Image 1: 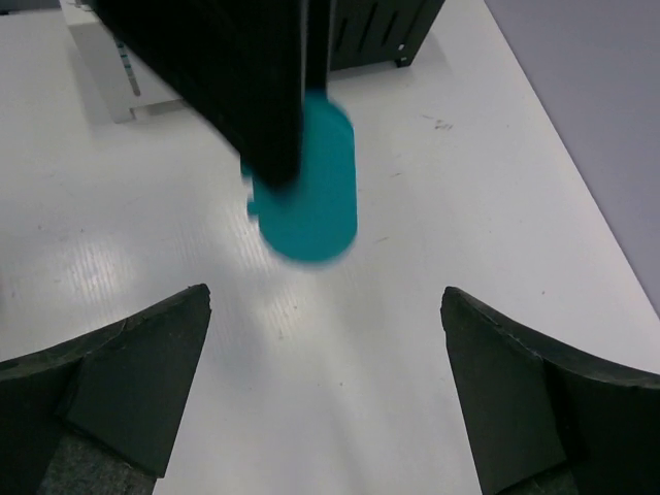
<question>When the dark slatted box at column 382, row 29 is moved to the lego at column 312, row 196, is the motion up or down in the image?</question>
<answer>Down.</answer>
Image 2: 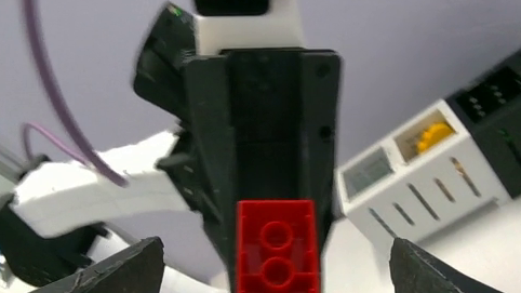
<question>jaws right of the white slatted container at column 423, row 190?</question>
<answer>Nope.</answer>
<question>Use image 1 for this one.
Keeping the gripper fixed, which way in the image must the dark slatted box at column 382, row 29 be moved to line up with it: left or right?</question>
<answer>Left.</answer>
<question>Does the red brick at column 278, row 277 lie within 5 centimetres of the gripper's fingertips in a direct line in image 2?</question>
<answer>Yep.</answer>
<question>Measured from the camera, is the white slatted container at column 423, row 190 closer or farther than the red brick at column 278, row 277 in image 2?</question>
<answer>Farther.</answer>
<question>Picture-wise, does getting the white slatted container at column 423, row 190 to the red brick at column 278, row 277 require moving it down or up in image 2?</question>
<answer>Down.</answer>
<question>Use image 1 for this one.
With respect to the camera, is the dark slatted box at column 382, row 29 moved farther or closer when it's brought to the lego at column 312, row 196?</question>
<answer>Closer.</answer>
